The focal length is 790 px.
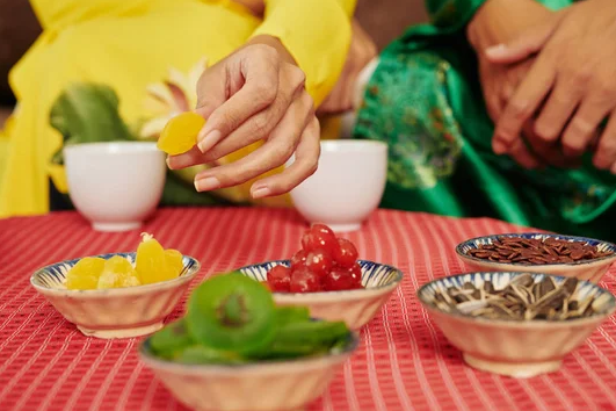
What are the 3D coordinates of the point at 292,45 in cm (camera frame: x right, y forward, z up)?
(-2, 126, 25)

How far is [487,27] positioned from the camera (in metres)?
1.51

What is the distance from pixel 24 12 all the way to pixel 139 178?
143 centimetres

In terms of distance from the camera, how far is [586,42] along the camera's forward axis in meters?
1.28

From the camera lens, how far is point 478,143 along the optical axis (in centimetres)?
159

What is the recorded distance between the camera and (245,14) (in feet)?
5.67

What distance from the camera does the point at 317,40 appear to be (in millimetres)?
1321

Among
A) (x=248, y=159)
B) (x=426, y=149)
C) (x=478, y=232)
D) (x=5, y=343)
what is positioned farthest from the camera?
(x=426, y=149)

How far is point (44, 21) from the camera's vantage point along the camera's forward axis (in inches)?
71.3

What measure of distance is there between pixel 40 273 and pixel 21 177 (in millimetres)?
1039

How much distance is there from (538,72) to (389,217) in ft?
1.19

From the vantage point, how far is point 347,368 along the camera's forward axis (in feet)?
1.89

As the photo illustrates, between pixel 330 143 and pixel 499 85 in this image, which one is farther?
pixel 499 85

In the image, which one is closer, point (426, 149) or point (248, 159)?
point (248, 159)

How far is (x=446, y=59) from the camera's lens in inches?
64.8

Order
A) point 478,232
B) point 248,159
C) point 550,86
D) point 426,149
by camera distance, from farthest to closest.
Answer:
point 426,149, point 550,86, point 478,232, point 248,159

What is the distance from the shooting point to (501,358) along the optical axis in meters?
0.54

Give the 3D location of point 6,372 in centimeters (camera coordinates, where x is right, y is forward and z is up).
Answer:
(-23, 59, -12)

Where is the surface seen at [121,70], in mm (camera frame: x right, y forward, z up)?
(-375, 1597, 272)

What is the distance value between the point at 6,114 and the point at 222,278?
2159 millimetres

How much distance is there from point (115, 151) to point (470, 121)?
30.0 inches

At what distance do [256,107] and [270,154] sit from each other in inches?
2.3
